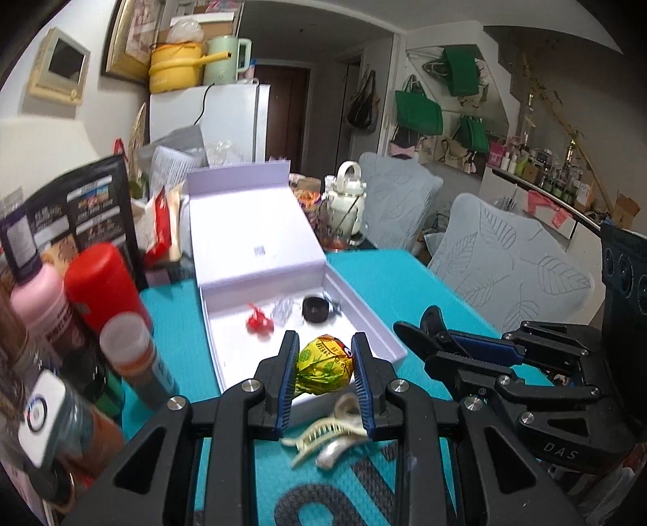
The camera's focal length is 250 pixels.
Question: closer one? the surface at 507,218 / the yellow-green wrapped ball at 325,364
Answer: yellow-green wrapped ball at 325,364

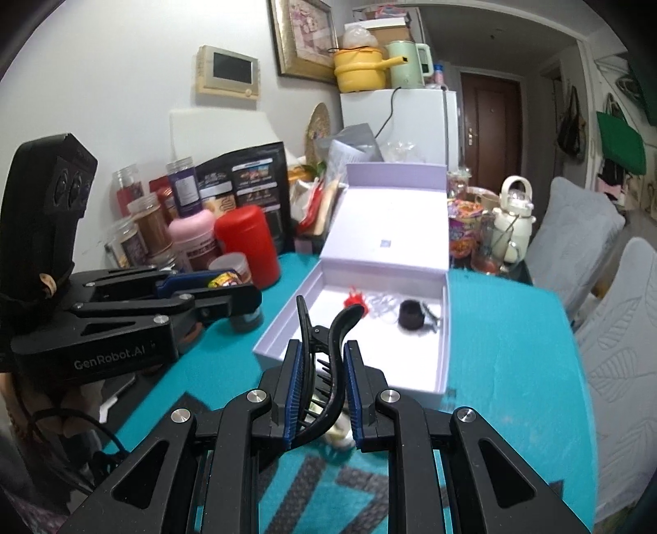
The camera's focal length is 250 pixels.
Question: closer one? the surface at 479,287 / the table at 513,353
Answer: table at 513,353

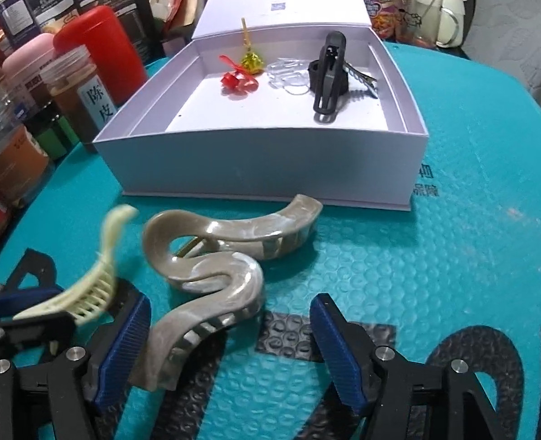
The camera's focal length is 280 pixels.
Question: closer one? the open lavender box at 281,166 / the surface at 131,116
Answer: open lavender box at 281,166

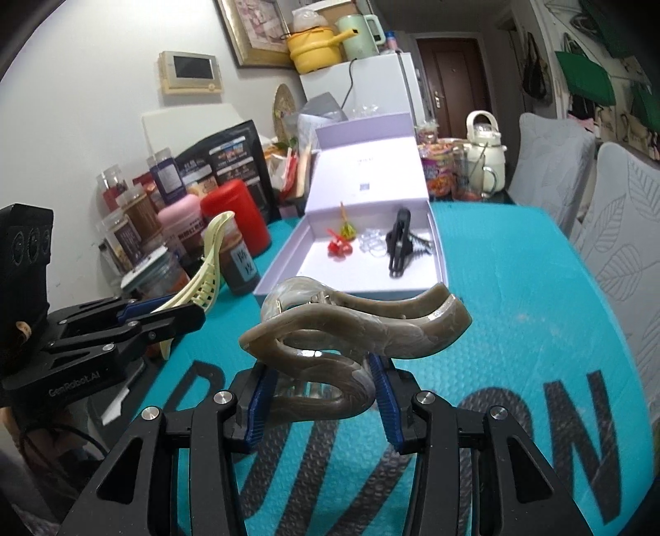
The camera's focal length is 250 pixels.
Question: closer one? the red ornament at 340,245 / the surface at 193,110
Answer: red ornament at 340,245

